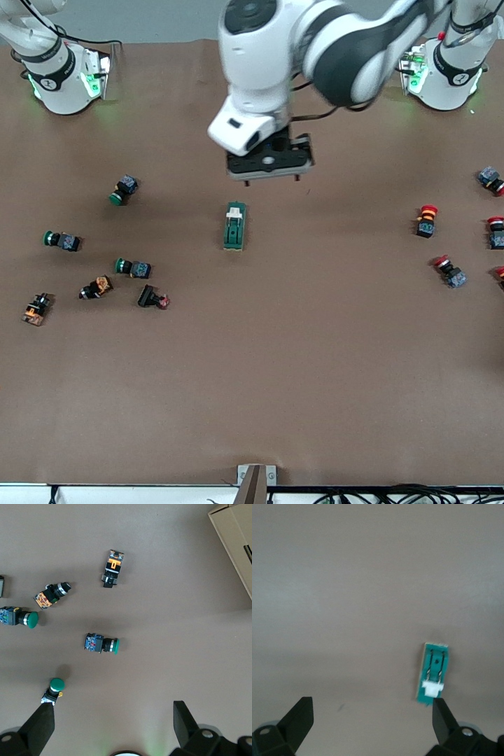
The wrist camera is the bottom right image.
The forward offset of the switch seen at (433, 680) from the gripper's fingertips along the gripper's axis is 22.3 cm.
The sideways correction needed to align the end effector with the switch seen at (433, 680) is 10.3 cm to the right.
